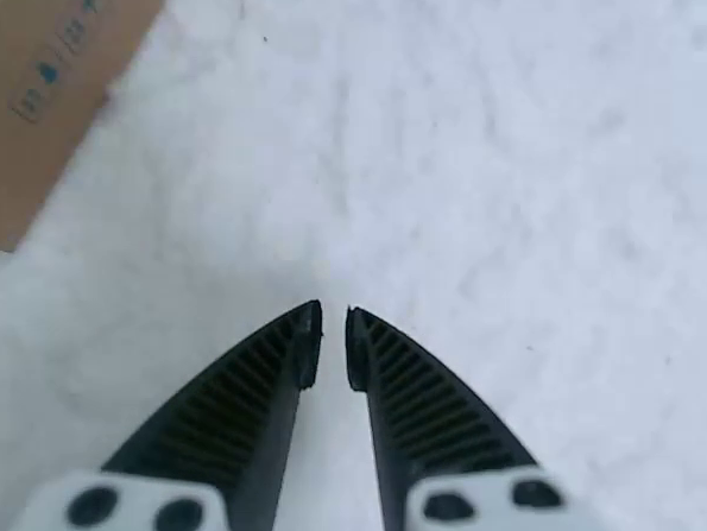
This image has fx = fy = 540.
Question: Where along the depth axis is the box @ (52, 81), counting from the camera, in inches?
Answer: 5.8 inches

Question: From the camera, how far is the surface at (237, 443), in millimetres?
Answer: 92 millimetres

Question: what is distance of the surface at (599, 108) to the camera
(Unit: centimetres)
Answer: 17.3 centimetres

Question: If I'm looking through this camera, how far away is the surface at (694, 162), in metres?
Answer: 0.169 metres

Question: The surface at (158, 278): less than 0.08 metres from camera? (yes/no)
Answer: no

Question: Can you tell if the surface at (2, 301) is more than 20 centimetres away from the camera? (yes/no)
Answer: no

